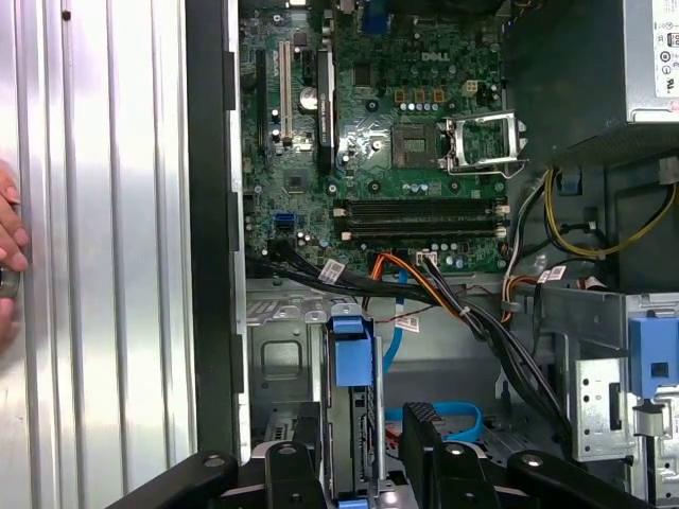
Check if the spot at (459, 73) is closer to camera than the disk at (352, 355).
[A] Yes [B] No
B

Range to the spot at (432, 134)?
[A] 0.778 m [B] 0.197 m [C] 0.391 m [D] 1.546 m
C

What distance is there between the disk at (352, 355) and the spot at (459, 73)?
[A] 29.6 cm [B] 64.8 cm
A

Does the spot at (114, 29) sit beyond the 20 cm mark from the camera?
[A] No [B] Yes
B

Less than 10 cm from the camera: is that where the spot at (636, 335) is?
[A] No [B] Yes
A

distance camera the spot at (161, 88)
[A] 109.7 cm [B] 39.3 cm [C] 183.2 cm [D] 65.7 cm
B

